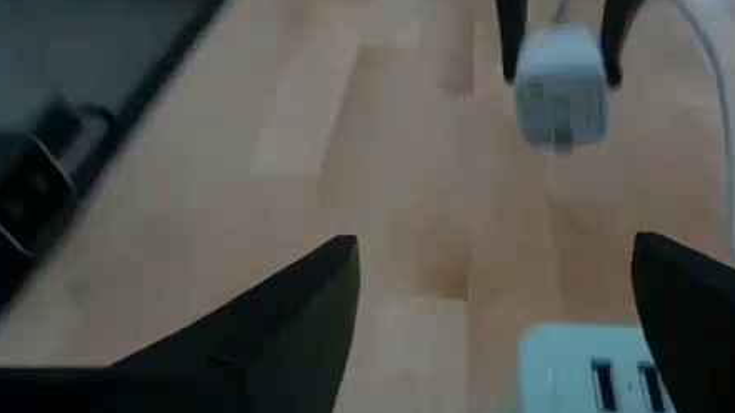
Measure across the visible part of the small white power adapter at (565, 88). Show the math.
Actual span ≈ 3.3 cm
Edge pixels: (514, 88), (607, 88)
Apparent span = 607 - 514 = 93 px
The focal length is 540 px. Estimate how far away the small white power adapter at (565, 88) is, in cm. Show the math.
Distance from the camera = focal length · actual span / apparent span = 540 · 3.3 / 93 = 19.2 cm
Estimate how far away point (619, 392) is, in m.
0.127
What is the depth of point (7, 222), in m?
0.243
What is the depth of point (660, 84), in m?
0.390
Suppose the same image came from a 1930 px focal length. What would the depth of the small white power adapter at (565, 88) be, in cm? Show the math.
Distance from the camera = focal length · actual span / apparent span = 1930 · 3.3 / 93 = 68.5 cm
